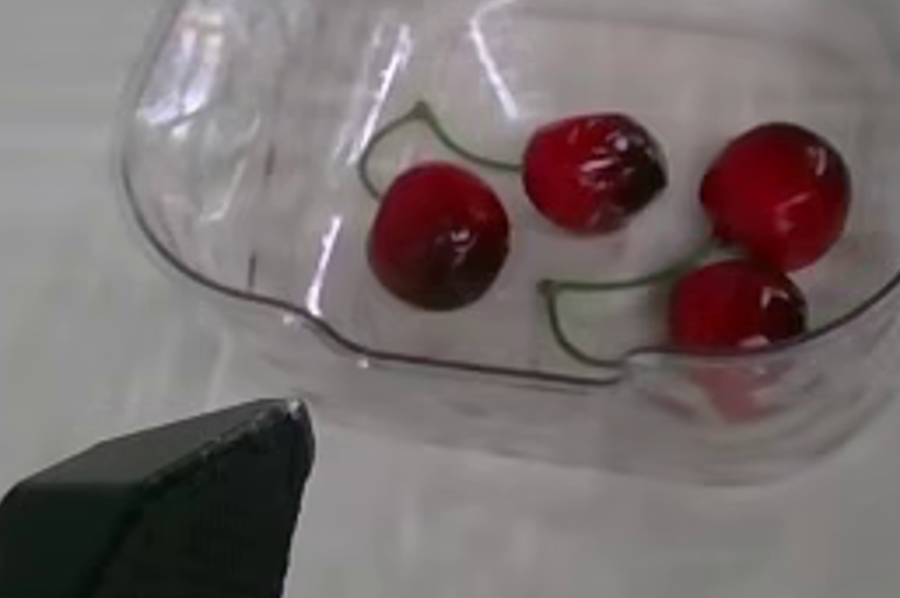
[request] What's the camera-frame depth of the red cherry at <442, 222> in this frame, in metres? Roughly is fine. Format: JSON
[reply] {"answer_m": 0.30}
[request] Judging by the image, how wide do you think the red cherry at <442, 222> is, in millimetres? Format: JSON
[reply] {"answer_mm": 29}
